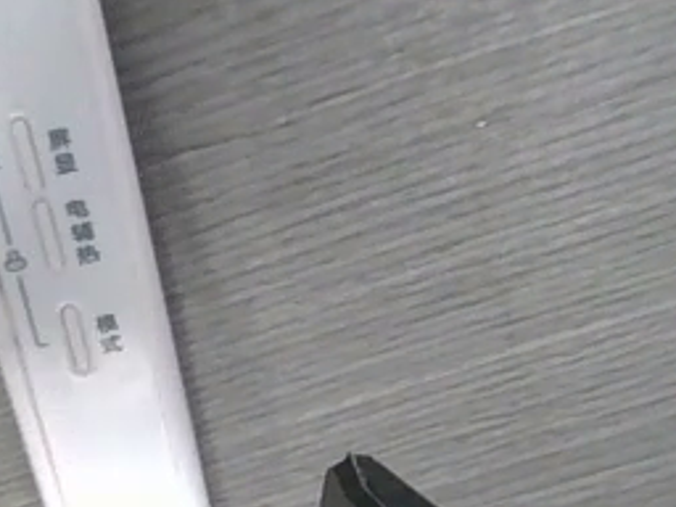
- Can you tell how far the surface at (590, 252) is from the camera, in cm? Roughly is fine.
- 20 cm
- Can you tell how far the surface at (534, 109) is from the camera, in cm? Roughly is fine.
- 19 cm
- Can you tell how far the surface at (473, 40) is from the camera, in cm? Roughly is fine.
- 18 cm
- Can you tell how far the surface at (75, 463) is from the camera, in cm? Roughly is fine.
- 16 cm
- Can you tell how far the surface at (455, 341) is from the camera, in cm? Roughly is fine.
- 20 cm
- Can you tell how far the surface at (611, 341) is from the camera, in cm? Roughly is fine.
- 21 cm
